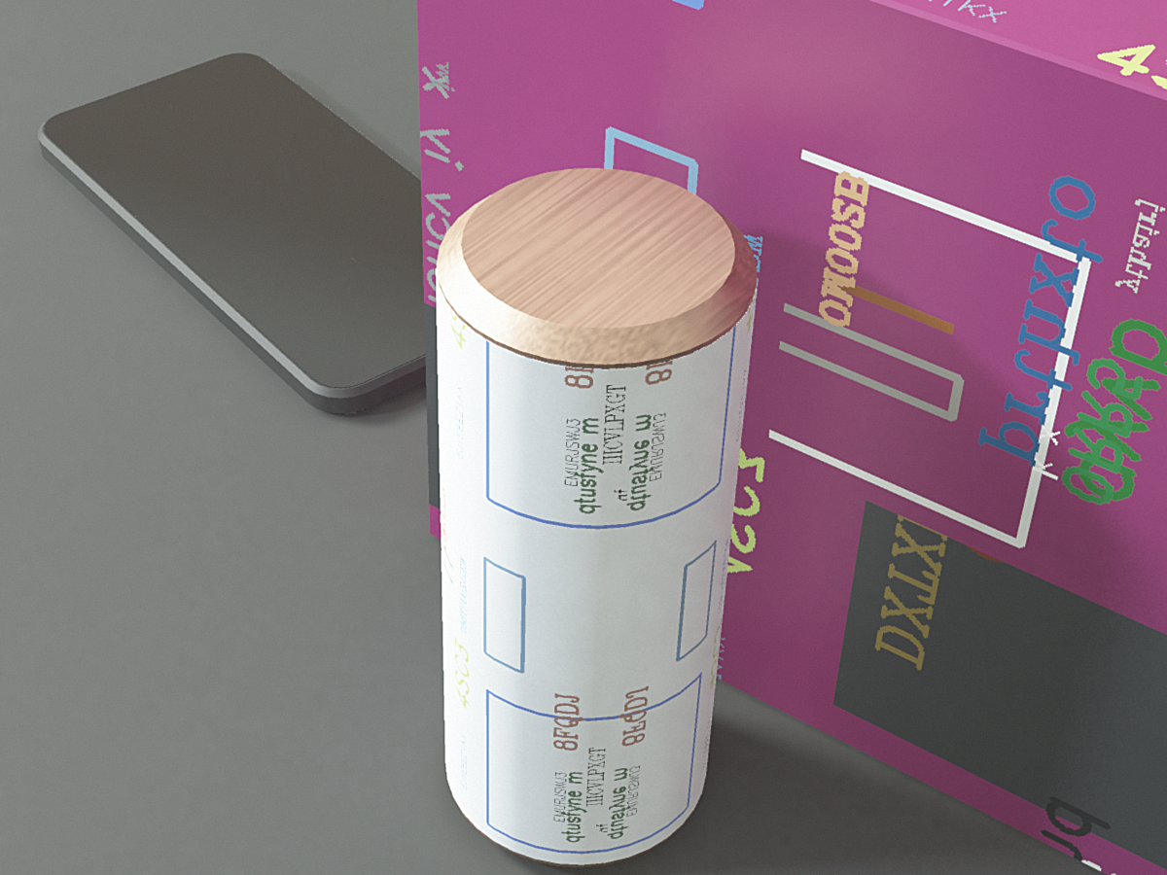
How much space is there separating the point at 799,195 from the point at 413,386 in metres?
0.178

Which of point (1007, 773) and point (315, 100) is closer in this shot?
point (1007, 773)

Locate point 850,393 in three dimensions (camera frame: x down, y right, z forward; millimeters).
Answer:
(-8, 49, 384)

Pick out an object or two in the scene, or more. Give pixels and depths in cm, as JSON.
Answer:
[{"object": "phone", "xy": [265, 220], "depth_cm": 56.3}]

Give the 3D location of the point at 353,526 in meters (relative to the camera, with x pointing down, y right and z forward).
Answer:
(0.021, -0.053, 0.485)

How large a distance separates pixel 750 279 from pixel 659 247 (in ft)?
0.052

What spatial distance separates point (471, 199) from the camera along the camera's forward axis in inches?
16.30

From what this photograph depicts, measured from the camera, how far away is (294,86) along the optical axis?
2.017 feet

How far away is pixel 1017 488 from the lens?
0.373 meters

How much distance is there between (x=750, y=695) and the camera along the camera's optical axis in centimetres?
44.9

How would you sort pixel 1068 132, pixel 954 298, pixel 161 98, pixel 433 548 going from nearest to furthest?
1. pixel 1068 132
2. pixel 954 298
3. pixel 433 548
4. pixel 161 98

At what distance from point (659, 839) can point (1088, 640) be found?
93 millimetres

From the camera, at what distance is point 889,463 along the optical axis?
388 millimetres

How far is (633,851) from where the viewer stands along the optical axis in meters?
0.409

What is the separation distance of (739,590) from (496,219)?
4.63 inches

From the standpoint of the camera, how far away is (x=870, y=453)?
1.277ft

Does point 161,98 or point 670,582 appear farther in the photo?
point 161,98

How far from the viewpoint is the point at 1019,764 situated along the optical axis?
41.2 cm
